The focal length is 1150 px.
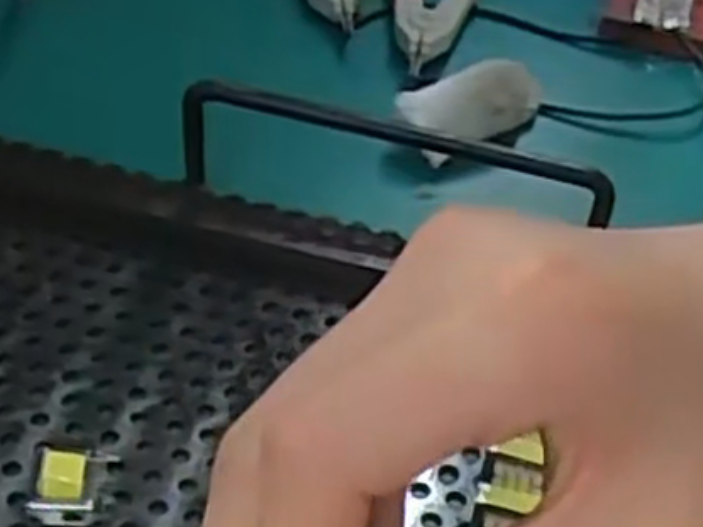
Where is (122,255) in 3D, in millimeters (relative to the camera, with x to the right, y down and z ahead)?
(-71, -2, 367)

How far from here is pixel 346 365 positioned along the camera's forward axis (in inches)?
7.11

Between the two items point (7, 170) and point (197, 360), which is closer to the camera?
point (197, 360)

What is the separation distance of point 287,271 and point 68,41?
0.250 meters

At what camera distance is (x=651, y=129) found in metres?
0.443

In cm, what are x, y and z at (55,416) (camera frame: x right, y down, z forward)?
(-8.2, 4.2, 32.2)

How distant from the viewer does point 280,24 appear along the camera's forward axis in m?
0.541

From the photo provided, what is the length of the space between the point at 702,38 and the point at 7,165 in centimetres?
28.4

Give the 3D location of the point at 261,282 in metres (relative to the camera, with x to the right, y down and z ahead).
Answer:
(-0.028, 0.006, 0.361)

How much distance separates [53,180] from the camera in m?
0.373

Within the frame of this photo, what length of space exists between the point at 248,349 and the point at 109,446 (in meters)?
0.051

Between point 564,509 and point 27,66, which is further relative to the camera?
point 27,66

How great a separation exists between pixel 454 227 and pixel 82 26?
1.321ft

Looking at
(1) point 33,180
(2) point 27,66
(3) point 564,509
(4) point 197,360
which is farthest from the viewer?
(2) point 27,66

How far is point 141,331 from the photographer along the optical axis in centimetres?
34.6

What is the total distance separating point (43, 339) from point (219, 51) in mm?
248

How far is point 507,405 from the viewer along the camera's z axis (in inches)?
6.84

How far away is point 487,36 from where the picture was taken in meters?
0.491

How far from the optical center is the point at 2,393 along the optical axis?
326 millimetres

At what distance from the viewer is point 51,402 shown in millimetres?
326

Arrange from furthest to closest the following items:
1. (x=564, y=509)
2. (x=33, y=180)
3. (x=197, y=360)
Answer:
(x=33, y=180) → (x=197, y=360) → (x=564, y=509)

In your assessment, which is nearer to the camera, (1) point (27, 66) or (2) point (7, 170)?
(2) point (7, 170)

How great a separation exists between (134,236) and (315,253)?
0.058 metres
